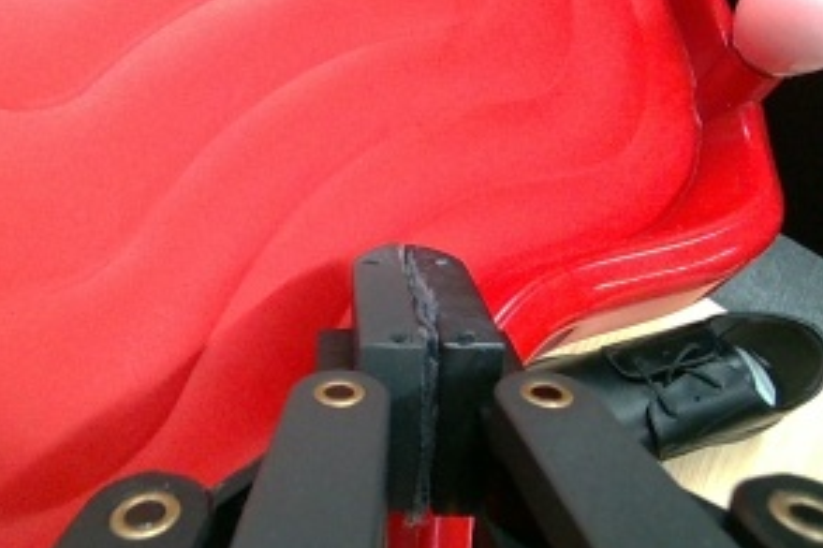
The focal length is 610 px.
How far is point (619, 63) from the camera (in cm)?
15.7
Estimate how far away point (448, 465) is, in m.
0.081
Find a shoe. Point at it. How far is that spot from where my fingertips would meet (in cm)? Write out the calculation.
Where the fingertips would meet: at (397, 300), depth ≈ 11.2 cm
Shoe: at (703, 380), depth ≈ 38.8 cm
Forward = object depth - fingertip depth = 38.8 - 11.2 = 27.6 cm
Right of the fingertips ≈ 22.1 cm
Down from the fingertips ≈ 5.6 cm
Distance = √(forward² + right² + down²) = √(27.6² + 22.1² + 5.6²) = 35.8 cm
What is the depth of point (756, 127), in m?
0.162
